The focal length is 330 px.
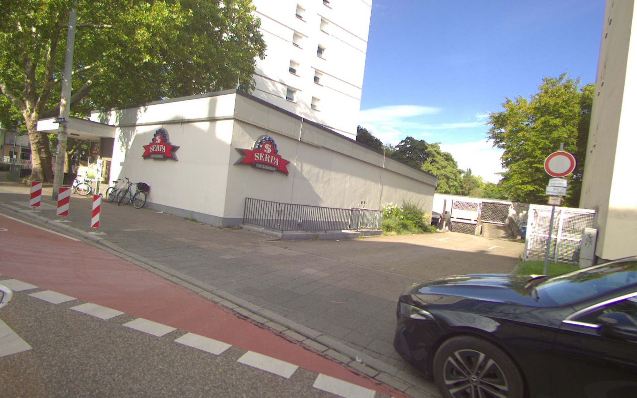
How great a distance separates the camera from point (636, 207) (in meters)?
8.93

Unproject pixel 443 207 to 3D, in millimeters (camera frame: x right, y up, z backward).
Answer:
(13197, 89, -35068)

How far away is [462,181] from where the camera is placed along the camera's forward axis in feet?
212

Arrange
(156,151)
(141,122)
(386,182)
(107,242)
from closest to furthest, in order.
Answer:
1. (107,242)
2. (156,151)
3. (141,122)
4. (386,182)

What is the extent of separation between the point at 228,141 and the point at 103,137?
10.1m

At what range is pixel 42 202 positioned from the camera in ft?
33.4

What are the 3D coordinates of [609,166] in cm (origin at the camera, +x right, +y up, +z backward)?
(930, 129, -1052)

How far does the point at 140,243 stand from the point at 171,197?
5771 millimetres

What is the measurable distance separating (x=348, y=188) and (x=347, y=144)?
222cm

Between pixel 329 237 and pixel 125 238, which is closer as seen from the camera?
pixel 125 238

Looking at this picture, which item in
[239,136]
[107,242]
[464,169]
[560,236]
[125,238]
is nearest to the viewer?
[107,242]

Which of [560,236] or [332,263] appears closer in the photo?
[332,263]

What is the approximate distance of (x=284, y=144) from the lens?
12.8 metres

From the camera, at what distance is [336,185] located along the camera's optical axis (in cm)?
1612

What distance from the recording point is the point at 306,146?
14.0 metres

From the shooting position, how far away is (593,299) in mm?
2275

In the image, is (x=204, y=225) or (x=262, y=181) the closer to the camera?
(x=204, y=225)

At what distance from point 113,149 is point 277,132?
9.41m

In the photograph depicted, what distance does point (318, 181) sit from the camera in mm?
14933

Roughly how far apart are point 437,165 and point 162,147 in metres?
58.6

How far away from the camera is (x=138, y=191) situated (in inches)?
560

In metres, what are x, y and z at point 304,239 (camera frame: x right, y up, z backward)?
(-0.52, -1.04, -11.12)

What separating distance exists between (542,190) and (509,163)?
3317 millimetres
